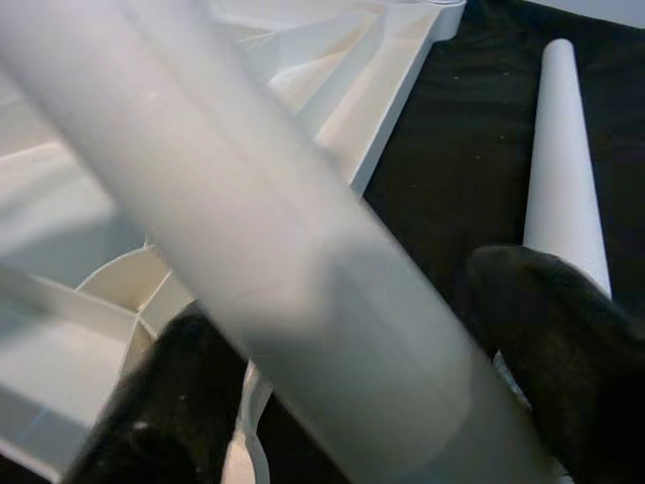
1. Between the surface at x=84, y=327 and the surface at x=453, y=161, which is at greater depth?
The surface at x=453, y=161.
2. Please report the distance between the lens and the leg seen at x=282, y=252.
6.4 cm.
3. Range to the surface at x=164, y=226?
6.6 cm.
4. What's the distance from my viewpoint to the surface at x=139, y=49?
6.4 cm.
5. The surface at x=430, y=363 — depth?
6.7 cm.
